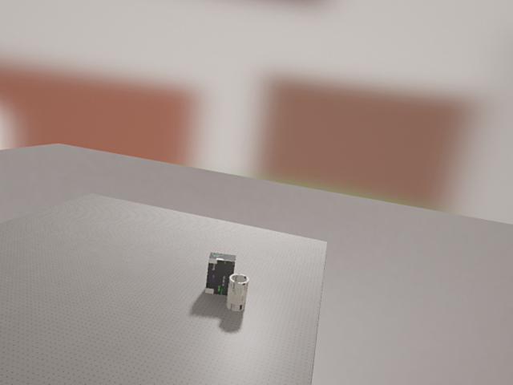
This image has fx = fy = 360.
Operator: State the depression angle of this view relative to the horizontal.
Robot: 14°
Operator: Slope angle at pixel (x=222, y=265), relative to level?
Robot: 89°
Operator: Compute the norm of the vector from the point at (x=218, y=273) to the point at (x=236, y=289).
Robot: 3.5 in
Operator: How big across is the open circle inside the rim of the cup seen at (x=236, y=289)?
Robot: 1.7 in
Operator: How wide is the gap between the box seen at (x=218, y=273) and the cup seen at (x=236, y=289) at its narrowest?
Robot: 0.9 in
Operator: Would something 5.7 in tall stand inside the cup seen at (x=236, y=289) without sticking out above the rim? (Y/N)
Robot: N
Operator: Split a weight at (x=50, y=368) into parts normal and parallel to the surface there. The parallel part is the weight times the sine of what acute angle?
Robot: 0°
